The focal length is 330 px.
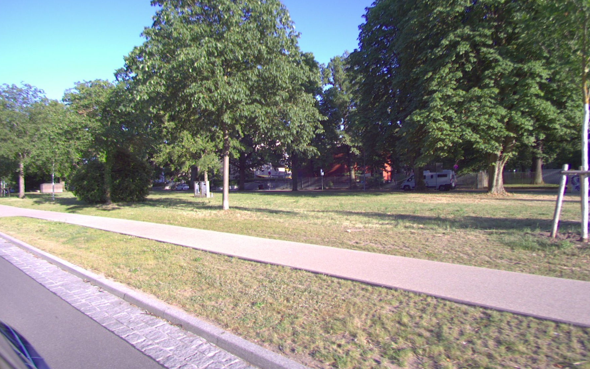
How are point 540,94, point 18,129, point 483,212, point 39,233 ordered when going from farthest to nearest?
point 18,129 > point 540,94 > point 483,212 > point 39,233

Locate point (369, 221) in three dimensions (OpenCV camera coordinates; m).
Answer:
(2.22, 1.07, 9.98)

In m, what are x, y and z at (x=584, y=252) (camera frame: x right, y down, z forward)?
(4.50, 1.03, 5.33)

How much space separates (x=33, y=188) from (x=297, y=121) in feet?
273

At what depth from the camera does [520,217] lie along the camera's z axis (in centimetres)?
1039

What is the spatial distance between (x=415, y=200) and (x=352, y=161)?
118ft

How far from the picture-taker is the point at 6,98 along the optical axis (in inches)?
1199

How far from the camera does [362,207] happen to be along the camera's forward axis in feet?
49.8

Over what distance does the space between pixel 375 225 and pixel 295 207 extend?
7.67m

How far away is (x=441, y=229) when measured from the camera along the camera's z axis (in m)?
7.91

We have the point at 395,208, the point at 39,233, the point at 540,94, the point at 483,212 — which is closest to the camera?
the point at 39,233

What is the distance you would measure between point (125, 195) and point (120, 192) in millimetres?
1399

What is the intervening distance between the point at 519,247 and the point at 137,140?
18.7 m

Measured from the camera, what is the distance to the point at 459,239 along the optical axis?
255 inches

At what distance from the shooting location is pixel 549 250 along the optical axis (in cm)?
556

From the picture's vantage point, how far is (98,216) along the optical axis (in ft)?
48.2

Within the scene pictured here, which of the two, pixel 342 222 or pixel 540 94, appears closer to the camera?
pixel 342 222

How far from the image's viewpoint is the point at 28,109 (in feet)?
104

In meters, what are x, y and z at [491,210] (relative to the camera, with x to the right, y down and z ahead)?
(7.30, 0.94, 12.61)

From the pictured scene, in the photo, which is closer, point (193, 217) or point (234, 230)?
point (234, 230)

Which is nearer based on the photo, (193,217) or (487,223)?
(487,223)

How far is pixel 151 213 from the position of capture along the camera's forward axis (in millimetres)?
13983

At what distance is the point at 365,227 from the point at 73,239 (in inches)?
294
